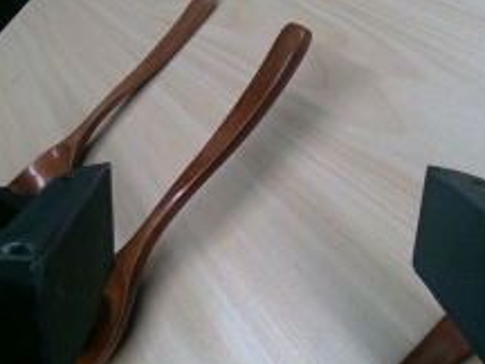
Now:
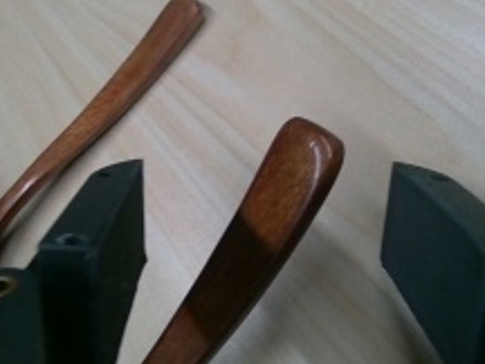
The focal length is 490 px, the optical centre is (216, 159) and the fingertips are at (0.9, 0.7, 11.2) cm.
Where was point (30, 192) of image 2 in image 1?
[107, 108]
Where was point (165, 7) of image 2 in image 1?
[191, 0]
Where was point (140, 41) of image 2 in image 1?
[176, 22]
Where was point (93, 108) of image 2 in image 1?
[146, 61]
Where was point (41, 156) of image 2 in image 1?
[113, 90]
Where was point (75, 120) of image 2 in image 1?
[135, 69]
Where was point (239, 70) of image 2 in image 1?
[238, 27]
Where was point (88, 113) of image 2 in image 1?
[144, 64]
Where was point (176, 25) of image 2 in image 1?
[198, 8]
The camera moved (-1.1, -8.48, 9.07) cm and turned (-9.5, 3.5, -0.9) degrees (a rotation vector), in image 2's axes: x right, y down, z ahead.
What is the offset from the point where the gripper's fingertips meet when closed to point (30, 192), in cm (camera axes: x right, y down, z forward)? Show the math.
Match in image 1: (107, 108)
Lens distortion: small
Corrected for the turn = (107, 108) rotated by (9.5, -3.5, 0.9) degrees = (72, 20)
Shift in y = 20 - 192 = -172 px
Pixels from centre = 20 - 159 = -139 px
Depth = (focal length * move down - pixels from centre * move ahead) / shift = (490 * (-8.48) - (-139) * 9.07) / (-172) = (-4155.2 - (-1260.73)) / (-172) = -2894.47 / (-172) = 16.8 cm
Right of the camera = (x - centre x) * depth / focal length = (30 - 216) * 16.8 / 490 = -6.4 cm
Down from the camera = (y - centre y) * depth / focal length = (192 - 159) * 16.8 / 490 = 1.1 cm
Offset = (right, down, depth) - fingertips = (-6.4, 1.1, 16.8) - (0.9, 0.7, 11.2) = (-7.3, 0.4, 5.6) cm
Between the fingers? no
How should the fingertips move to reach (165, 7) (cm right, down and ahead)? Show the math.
Match in image 1: (191, 0)
Lens distortion: small
Corrected for the turn = (191, 0) rotated by (9.5, -3.5, 0.9) degrees = (161, -98)
Shift in y = -98 - 7 = -105 px
Pixels from centre = -98 - 159 = -257 px
Depth = (focal length * move down - pixels from centre * move ahead) / shift = (490 * (-8.48) - (-257) * 9.07) / (-105) = (-4155.2 - (-2330.99)) / (-105) = -1824.21 / (-105) = 17.4 cm
Right of the camera = (x - centre x) * depth / focal length = (165 - 216) * 17.4 / 490 = -1.8 cm
Down from the camera = (y - centre y) * depth / focal length = (7 - 159) * 17.4 / 490 = -5.4 cm
Offset = (right, down, depth) - fingertips = (-1.8, -5.4, 17.4) - (0.9, 0.7, 11.2) = (-2.7, -6.1, 6.2) cm
Between the fingers? no
